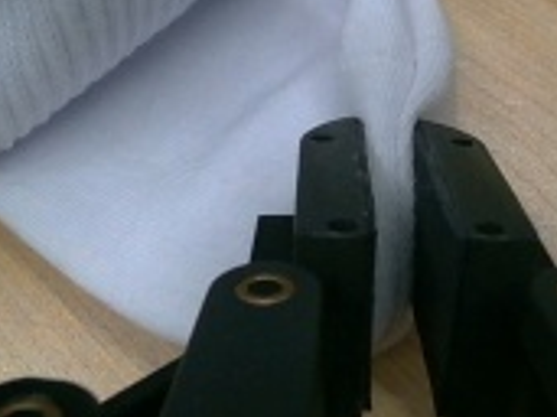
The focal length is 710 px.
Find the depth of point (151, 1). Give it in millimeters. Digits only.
102

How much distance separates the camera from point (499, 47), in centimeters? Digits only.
13.0

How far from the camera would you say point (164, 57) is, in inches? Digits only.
5.1

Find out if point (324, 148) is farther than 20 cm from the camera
No.

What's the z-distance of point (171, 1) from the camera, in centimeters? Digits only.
10.6

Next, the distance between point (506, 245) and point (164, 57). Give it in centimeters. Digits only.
7.8

